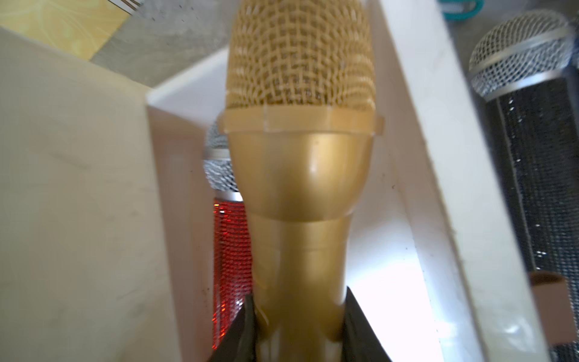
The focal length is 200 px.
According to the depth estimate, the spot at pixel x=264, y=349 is 2.8 in from the camera.
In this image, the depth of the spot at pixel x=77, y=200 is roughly 2.6 in.
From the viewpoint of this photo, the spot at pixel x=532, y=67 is 5.0 in away.
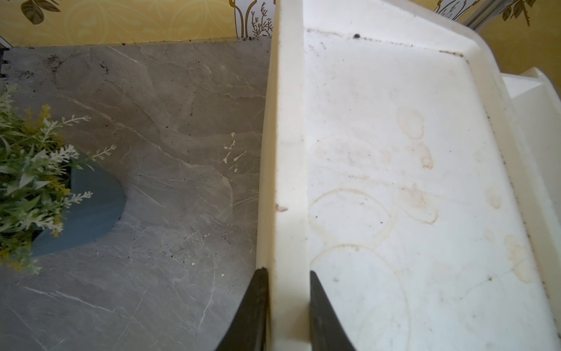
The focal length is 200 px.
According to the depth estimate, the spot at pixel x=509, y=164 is 5.8 in from the camera.
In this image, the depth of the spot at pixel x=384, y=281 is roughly 4.4 in.
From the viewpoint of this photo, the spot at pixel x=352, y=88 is 5.7 in away.
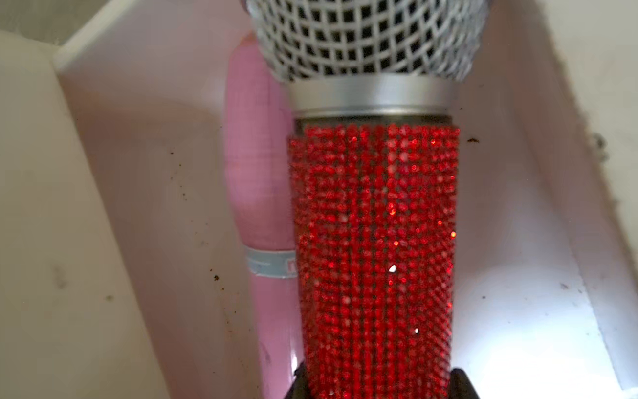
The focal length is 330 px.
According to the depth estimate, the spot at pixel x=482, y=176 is 4.8 in from the camera.
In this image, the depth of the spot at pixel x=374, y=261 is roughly 2.5 in.
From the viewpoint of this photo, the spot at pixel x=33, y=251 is 3.6 in away.
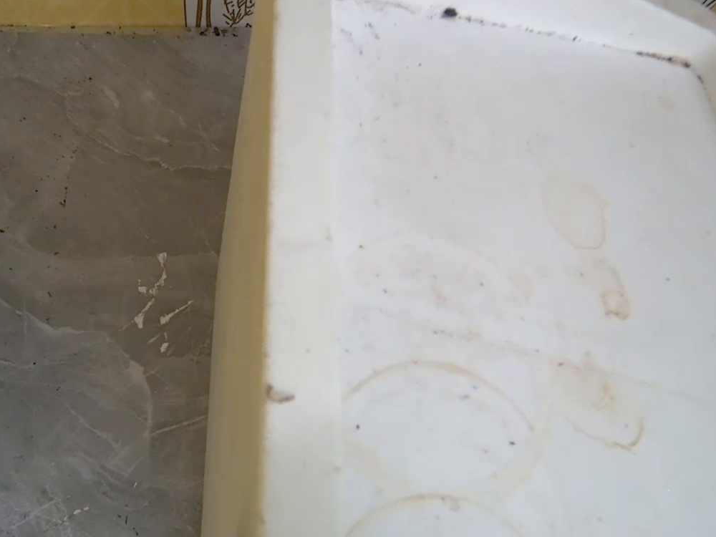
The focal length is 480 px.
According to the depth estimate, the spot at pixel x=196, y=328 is 13.2 in from the camera.
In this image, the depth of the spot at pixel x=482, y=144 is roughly 6.7 in.
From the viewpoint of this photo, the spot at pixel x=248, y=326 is 3.8 in away.
